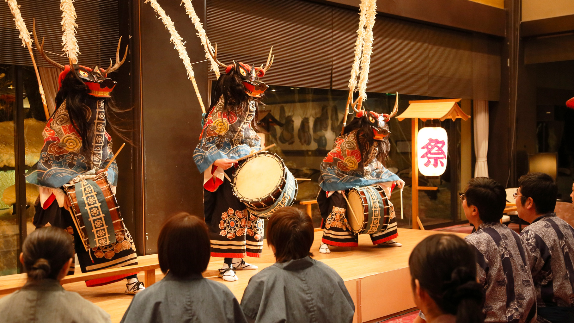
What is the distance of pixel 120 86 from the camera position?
4348 mm

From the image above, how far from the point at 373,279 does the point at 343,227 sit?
1.00 meters

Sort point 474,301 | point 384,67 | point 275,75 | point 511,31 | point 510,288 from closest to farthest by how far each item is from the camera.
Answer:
1. point 474,301
2. point 510,288
3. point 275,75
4. point 384,67
5. point 511,31

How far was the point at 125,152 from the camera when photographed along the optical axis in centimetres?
435

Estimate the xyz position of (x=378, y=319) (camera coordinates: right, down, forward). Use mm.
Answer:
(629, 1084, 3594)

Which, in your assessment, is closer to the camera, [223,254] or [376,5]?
[223,254]

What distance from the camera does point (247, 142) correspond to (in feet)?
11.9

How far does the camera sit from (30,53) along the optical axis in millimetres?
3052

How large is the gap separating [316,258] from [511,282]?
7.11 feet

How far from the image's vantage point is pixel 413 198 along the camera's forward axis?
18.8ft

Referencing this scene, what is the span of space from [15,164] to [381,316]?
304 cm

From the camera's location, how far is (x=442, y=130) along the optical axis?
18.4ft

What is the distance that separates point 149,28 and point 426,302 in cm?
356

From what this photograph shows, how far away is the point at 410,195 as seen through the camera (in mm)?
7694

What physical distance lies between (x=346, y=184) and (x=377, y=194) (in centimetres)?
27

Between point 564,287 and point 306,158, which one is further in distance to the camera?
point 306,158

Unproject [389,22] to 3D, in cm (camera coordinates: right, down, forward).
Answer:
(126, -170, 644)

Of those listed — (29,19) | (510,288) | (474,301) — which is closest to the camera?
(474,301)

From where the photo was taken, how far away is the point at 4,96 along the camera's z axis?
4084 mm

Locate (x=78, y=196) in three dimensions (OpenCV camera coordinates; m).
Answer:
(-1.16, 0.20, 2.90)

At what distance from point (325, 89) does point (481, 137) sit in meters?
3.13

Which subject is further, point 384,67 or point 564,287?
point 384,67

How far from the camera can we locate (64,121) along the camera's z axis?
3.03m
